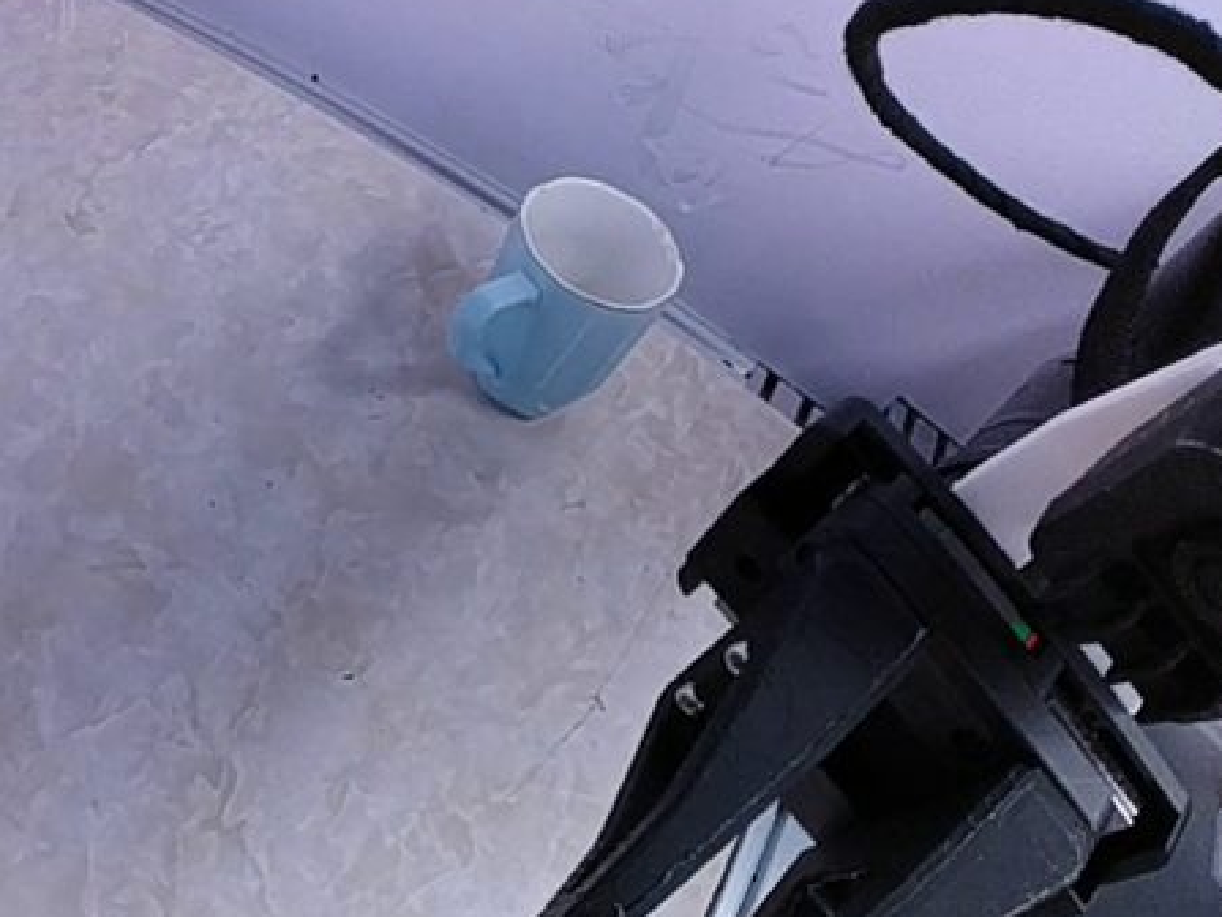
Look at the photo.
The length of the pale blue mug is about 12.6 centimetres.
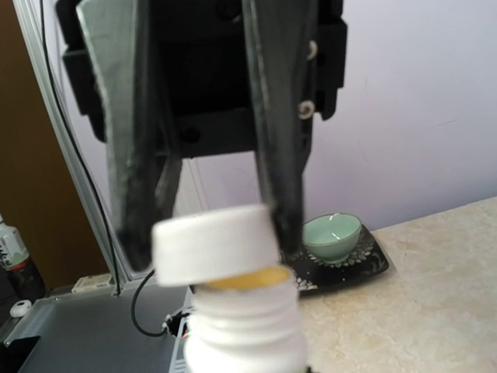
The length of the cap near <218, 244> is about 2.3 centimetres.
